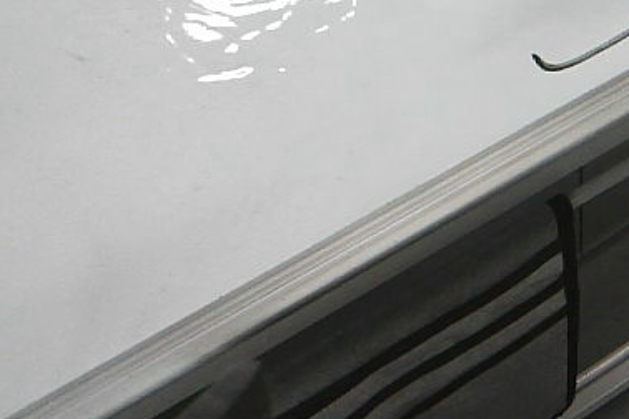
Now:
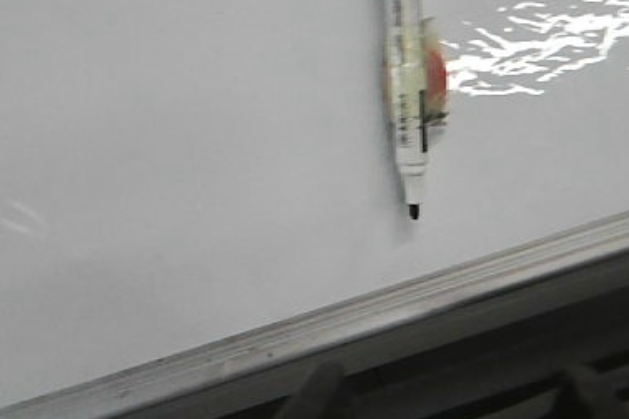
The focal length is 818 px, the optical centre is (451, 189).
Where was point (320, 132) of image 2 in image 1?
[0, 172]
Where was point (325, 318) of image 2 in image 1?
[67, 398]
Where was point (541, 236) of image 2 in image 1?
[322, 239]
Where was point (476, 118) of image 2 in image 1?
[212, 116]
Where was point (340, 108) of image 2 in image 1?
[21, 137]
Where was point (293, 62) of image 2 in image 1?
out of view
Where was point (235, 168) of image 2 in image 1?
out of view
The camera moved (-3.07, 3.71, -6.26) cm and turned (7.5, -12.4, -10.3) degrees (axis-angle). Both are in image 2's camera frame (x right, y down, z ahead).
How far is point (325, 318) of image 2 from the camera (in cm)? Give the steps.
In image 1: (67, 398)
Lens distortion: small
With the camera's turn undone = (67, 398) rotated by (-7.5, 12.4, 10.3) degrees = (218, 440)
Shift in y = 440 - 318 = 122 px
Pixels from centre = 440 - 189 = 251 px
Depth = (focal length * move down - pixels from centre * move ahead) / shift = (818 * 3.71 - 251 * (-6.26)) / 122 = (3034.78 - (-1571.26)) / 122 = 4606.04 / 122 = 37.8 cm
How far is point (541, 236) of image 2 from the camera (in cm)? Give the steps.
In image 1: (322, 239)
Lens distortion: small
With the camera's turn undone = (322, 239) rotated by (-7.5, 12.4, 10.3) degrees = (482, 338)
Shift in y = 338 - 236 = 102 px
Pixels from centre = 338 - 189 = 149 px
Depth = (focal length * move down - pixels from centre * move ahead) / shift = (818 * 3.71 - 149 * (-6.26)) / 102 = (3034.78 - (-932.74)) / 102 = 3967.52 / 102 = 38.9 cm
